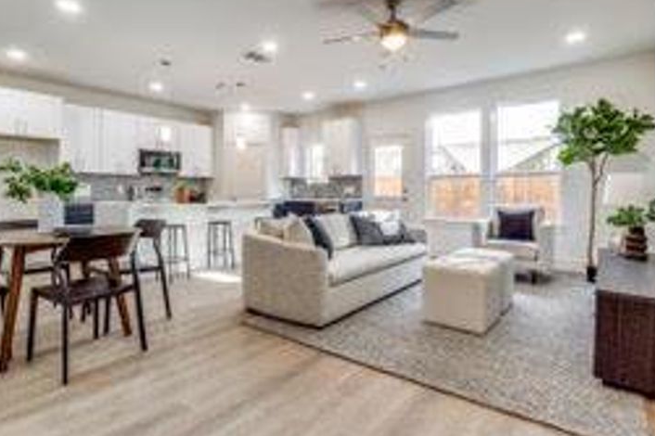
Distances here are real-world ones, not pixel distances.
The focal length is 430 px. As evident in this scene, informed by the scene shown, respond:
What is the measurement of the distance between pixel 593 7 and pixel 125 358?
4.86m

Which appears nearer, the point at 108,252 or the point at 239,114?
the point at 108,252

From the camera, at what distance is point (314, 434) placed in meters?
2.09

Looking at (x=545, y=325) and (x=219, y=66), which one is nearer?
(x=545, y=325)

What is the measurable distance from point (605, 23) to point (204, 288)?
5072 mm

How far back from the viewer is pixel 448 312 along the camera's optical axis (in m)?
3.51

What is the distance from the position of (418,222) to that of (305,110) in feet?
10.9

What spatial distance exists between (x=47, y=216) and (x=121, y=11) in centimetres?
197

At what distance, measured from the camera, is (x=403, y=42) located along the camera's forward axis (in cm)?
345

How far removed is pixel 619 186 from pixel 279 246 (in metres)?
3.20

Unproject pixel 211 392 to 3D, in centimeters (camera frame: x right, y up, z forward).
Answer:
(-66, -99, 249)

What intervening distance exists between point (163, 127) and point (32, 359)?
5.13 m

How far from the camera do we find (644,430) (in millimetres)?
2101

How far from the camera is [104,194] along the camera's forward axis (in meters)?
6.99

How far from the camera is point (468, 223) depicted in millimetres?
5808

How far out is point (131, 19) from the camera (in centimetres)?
399

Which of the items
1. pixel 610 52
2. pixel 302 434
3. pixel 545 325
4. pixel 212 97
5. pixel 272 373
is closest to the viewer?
pixel 302 434

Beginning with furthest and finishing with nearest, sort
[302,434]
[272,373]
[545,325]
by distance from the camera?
1. [545,325]
2. [272,373]
3. [302,434]

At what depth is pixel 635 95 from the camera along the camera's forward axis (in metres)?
5.36

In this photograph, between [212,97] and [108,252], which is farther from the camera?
[212,97]

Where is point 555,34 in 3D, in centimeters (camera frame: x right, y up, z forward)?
(244, 196, 455)

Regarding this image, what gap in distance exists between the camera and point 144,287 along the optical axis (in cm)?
490

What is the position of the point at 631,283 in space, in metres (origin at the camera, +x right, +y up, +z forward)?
(1.84, -0.39, 2.67)
